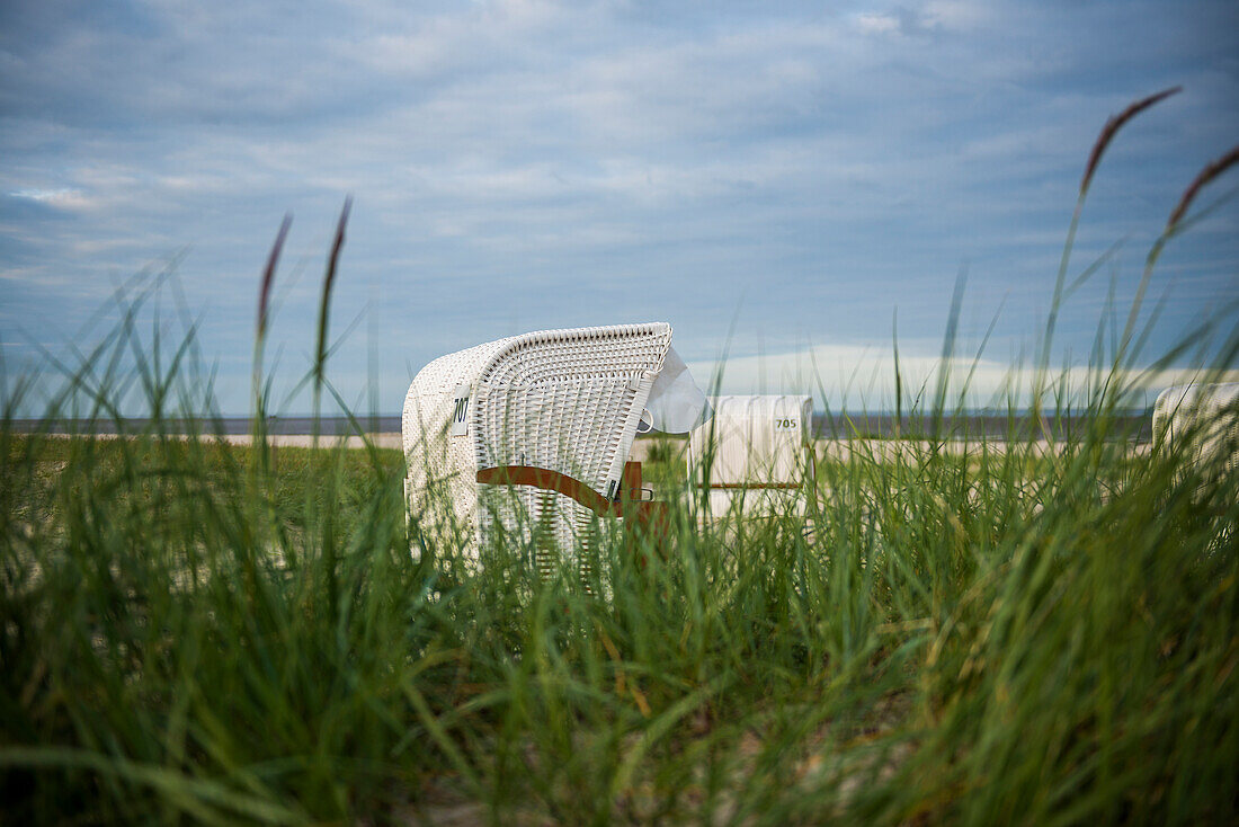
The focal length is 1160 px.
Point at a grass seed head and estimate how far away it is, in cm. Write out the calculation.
Position in the image: (1115, 127)
Edge pixels: (1080, 194), (1176, 86)
Size in pixels = √((1176 - 1080)² + (194 - 86)²) = 144 px
Real size ≈ 18.0 cm
Depth = focal length · real size / size in pixels = 1160 · 18.0 / 144 = 145.0 cm
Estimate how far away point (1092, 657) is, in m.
1.38
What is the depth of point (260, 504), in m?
1.59
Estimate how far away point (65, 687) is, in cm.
136.7
